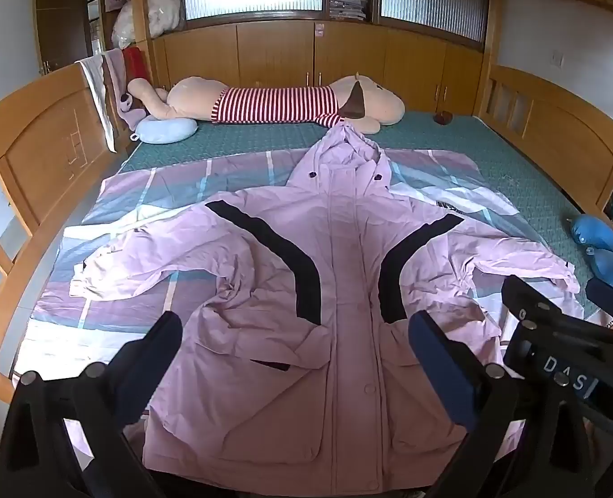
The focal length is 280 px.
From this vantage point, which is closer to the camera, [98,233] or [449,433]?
[449,433]

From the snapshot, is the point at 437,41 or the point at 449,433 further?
the point at 437,41

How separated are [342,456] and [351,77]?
4.068 feet

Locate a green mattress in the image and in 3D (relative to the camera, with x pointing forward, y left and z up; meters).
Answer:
(248, 137), at (0.972, 0.218, 0.421)

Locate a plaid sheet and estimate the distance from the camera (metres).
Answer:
(144,191), 0.714 metres

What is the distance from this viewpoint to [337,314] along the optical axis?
0.435 metres

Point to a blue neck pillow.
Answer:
(603,249)

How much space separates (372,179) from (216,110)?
70.6 cm

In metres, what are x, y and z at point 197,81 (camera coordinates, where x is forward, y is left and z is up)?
(0.931, 0.450, 0.695)

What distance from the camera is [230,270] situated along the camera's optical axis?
47.4 centimetres

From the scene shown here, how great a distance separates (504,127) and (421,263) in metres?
1.266

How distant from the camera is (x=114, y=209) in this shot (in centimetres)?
64.8

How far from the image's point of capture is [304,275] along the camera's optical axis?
19.53 inches

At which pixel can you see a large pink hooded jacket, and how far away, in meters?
[338,272], 0.506 meters

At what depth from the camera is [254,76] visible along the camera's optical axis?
44.90 inches

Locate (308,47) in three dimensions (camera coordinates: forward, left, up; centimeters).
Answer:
(106.1, -2.3, 95.3)

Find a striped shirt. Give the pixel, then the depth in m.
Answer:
(275, 103), 0.998 m

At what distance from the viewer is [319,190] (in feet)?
2.155

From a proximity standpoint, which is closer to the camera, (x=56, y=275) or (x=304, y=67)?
(x=56, y=275)

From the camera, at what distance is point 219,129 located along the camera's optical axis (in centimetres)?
104.0

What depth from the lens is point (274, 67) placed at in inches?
44.12

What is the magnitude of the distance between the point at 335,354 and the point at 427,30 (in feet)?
5.204
